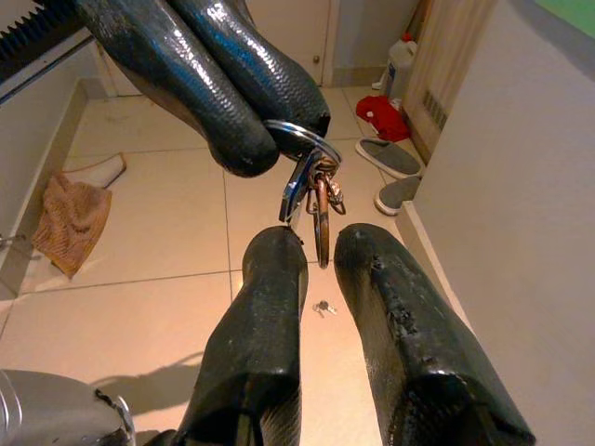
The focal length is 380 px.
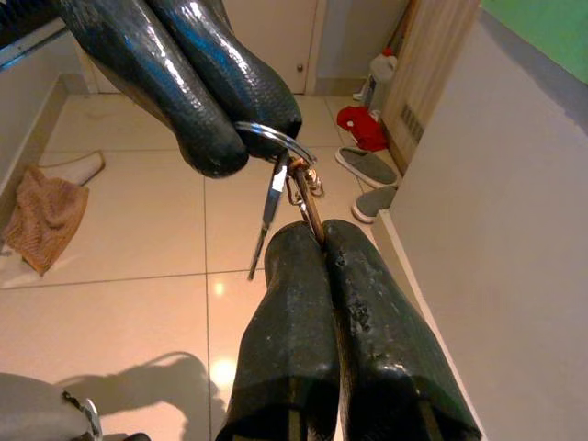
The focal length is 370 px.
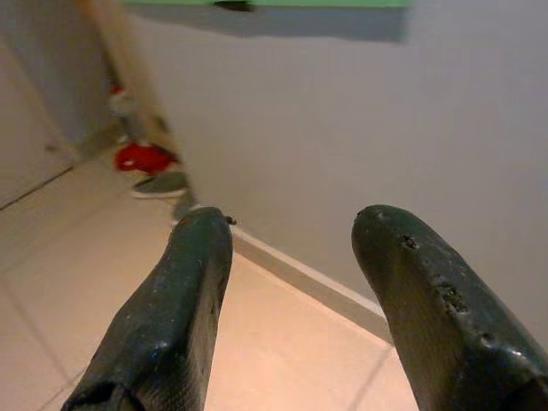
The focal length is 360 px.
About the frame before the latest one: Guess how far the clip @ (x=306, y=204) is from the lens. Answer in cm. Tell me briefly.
It's roughly 8.9 cm from the lens.

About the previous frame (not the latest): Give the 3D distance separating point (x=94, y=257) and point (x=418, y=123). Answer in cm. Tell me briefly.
Straight line: 96.9 cm.

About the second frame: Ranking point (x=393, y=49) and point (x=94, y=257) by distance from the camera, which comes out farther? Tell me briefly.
Point (x=393, y=49) is deeper.

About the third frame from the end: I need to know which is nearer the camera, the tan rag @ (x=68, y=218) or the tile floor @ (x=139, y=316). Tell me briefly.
The tile floor is nearer.

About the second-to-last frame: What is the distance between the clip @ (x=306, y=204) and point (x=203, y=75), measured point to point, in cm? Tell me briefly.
It comes to 3.8 cm.

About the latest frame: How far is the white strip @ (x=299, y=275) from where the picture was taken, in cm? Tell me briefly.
Close to 84.8 cm.

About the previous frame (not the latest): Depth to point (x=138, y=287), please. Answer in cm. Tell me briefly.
About 92.0 cm from the camera.

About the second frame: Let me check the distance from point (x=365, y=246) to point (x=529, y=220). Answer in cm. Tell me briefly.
The distance is about 59.2 cm.

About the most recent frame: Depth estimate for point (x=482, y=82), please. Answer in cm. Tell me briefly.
Around 35.0 cm.

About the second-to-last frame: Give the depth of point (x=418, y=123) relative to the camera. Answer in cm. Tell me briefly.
About 106.3 cm.

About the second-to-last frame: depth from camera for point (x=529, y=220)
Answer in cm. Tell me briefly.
56.3 cm.

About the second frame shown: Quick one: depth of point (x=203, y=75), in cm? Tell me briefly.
Close to 8.3 cm.

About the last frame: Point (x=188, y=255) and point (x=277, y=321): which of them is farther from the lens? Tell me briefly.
My answer is point (x=277, y=321).

